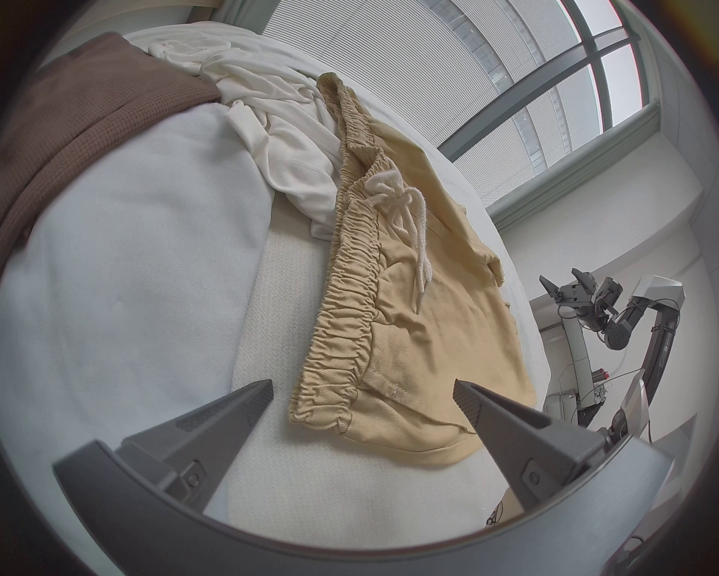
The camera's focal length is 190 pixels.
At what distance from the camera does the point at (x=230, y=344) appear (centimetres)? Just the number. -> 7.3
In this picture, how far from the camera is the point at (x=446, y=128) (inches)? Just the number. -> 39.9
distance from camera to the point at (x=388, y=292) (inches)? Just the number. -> 4.7
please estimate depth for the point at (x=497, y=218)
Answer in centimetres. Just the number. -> 152.4
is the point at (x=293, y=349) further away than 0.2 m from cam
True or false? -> False.
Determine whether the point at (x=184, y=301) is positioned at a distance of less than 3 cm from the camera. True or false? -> False.
